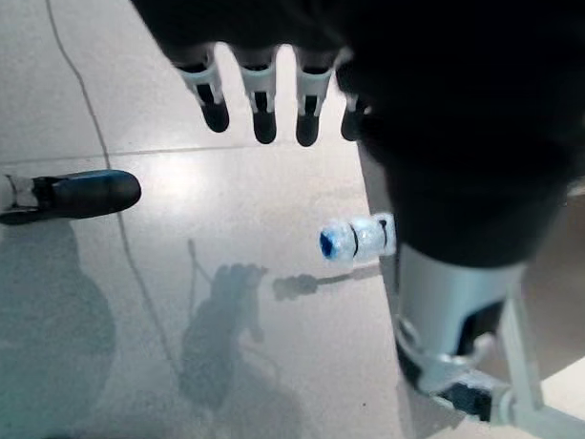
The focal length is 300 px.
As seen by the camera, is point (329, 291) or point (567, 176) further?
point (329, 291)

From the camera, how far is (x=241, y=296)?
21.00 inches

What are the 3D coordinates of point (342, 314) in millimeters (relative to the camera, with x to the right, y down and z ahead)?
(98, 188, 586)

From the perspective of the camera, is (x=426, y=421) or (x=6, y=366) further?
(x=426, y=421)

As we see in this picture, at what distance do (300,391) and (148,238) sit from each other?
385mm

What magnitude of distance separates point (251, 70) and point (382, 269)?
0.56 meters

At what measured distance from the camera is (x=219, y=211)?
55.6cm

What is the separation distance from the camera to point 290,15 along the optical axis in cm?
8.1

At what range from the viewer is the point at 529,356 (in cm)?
45.7

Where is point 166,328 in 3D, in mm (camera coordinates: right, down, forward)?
(-207, 179, 488)

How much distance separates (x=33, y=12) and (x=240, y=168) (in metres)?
0.42

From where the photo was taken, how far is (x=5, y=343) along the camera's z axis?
42.8 centimetres

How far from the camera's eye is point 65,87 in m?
0.52

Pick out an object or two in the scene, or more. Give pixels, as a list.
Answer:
- handle [354, 240]

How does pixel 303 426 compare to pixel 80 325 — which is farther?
pixel 303 426

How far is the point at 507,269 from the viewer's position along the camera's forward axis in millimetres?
79

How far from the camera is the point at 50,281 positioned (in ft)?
1.50

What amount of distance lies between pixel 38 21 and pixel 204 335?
0.60 m
